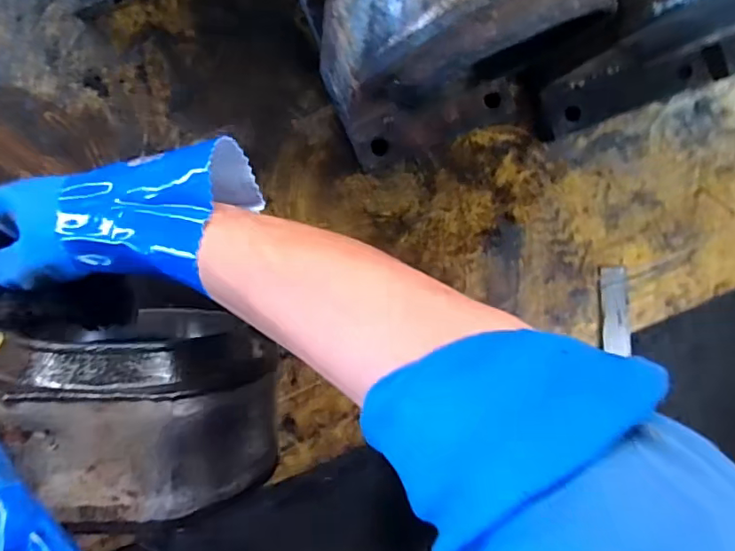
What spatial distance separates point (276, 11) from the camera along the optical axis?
0.60 meters

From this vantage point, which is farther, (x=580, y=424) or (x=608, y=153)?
(x=608, y=153)

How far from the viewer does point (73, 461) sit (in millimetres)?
306

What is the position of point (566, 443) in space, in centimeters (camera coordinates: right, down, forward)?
(6.7, 5.6, 19.3)

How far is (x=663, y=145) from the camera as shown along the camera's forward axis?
28.19 inches

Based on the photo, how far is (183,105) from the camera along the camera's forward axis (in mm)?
590

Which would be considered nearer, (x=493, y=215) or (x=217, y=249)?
(x=217, y=249)

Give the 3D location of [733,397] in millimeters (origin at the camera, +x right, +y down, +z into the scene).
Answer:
(476, 157, 765)

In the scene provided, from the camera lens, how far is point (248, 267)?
11.35 inches

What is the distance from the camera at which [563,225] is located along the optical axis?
0.69m

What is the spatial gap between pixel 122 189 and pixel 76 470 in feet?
0.57

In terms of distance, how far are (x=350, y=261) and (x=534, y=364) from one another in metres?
0.10

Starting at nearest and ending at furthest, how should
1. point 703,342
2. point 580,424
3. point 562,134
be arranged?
point 580,424 < point 562,134 < point 703,342

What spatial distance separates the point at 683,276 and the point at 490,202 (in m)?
0.29

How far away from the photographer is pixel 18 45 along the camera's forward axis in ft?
1.81

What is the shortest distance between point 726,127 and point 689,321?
26.1 cm

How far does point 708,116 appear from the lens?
2.392 feet

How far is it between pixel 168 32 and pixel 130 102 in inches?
3.67

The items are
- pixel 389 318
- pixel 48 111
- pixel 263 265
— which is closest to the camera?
pixel 389 318

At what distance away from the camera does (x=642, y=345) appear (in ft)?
2.48

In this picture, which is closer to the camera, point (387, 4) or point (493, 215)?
point (387, 4)

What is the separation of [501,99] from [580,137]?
12.7cm

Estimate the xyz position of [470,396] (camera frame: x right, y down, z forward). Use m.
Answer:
(0.037, 0.044, 0.206)
